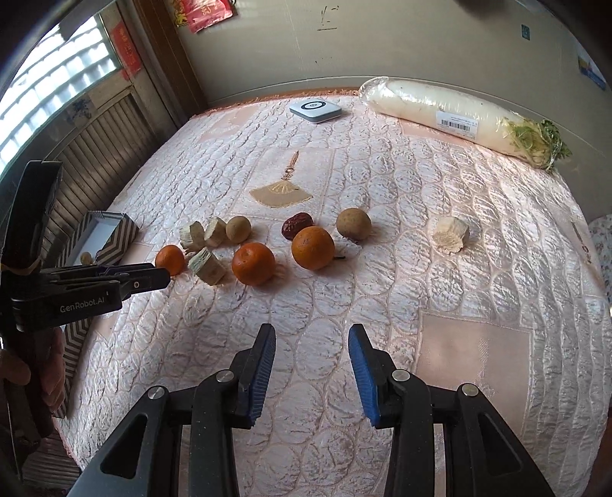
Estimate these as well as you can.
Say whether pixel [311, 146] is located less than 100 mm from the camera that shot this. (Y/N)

N

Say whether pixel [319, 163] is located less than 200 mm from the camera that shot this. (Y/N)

N

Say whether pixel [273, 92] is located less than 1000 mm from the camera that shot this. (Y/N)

Y

